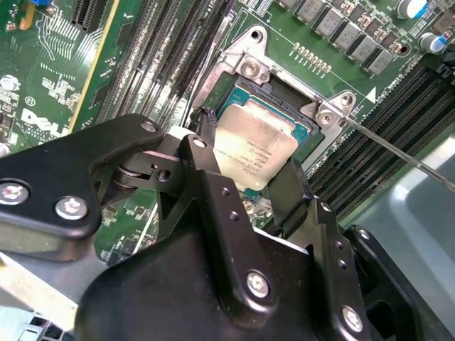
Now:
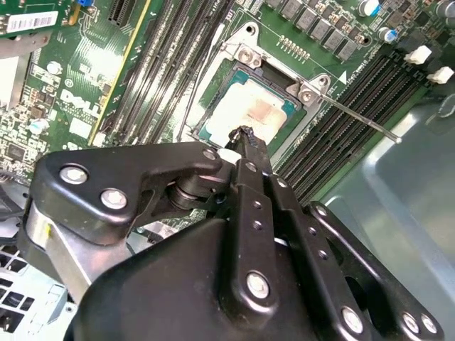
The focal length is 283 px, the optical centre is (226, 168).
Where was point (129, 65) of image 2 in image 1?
[100, 82]
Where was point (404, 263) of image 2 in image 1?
out of view
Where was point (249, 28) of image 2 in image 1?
[254, 34]
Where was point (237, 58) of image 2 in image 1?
[239, 72]
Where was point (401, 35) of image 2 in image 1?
[449, 42]
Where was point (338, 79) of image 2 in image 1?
[366, 97]
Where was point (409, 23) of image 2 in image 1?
out of view
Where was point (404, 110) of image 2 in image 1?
[444, 135]
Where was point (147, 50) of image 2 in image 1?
[125, 61]
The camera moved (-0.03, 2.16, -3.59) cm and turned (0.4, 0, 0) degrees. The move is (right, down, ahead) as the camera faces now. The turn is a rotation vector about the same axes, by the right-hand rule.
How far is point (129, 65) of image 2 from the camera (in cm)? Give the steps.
Match in image 1: (100, 82)
Lens distortion: small
Without the rotation = (100, 82) rotated by (-0.4, 0, 0) degrees = (100, 84)
Disparity in x = 100 - 129 = -29 px
Pixels from centre = 100 - 226 = -126 px
Depth = (focal length * move right - pixels from centre * move ahead) / disparity = (283 * (-0.03) - (-126) * (-3.59)) / (-29) = (-8.49 - 452.34) / (-29) = -460.83 / (-29) = 15.9 cm
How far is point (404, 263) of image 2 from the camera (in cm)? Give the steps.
Match in image 1: out of view, so can't triangulate
Depth by eye ~ 14.8 cm
